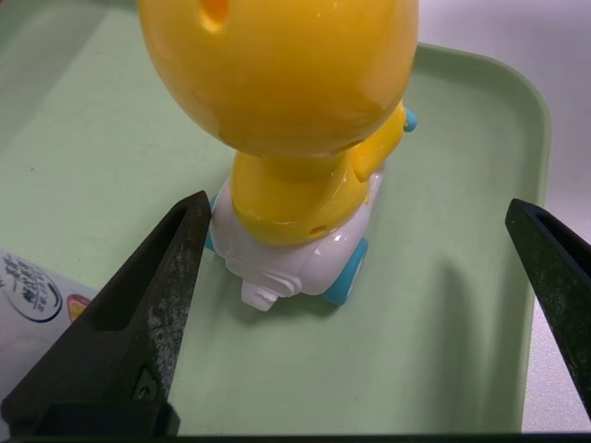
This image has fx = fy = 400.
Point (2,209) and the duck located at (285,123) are 17cm apart.
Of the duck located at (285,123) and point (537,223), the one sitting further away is point (537,223).
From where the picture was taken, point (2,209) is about 18cm away.
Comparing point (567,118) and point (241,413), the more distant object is point (567,118).
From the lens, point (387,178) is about 17cm away.
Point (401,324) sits 14cm from the camera.
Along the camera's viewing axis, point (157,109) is 19cm out.
